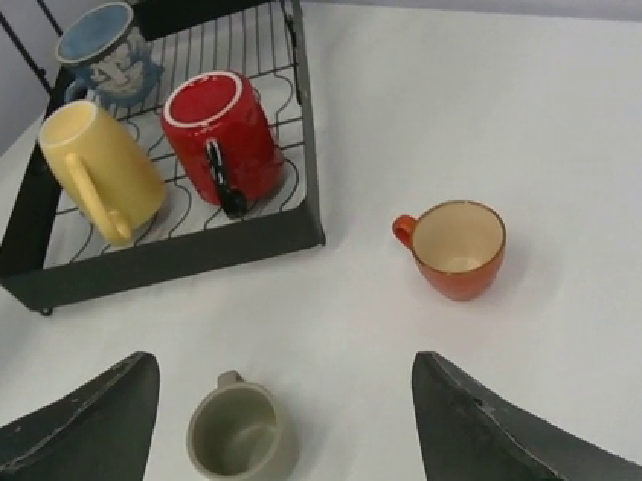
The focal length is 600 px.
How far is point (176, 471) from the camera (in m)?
0.43
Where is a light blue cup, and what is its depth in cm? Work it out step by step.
Location: (104, 48)
Opposite edges: (81, 19), (125, 106)
Size in pixels = √((125 − 81)² + (106 − 19)²) = 97 px
Real size ≈ 10.1 cm
Depth = focal length × real size ÷ size in pixels = 600 × 10.1 ÷ 97 = 62.5 cm
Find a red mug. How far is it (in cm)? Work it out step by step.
Location: (215, 124)
Opposite edges: (190, 78), (257, 198)
Size in pixels = √((257 − 190)² + (198 − 78)²) = 137 px
Real size ≈ 11.7 cm
Depth = focal length × real size ÷ size in pixels = 600 × 11.7 ÷ 137 = 51.2 cm
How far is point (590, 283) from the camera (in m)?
0.42
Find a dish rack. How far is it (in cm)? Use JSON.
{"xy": [235, 20], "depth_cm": 74.2}
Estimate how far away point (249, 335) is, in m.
0.48
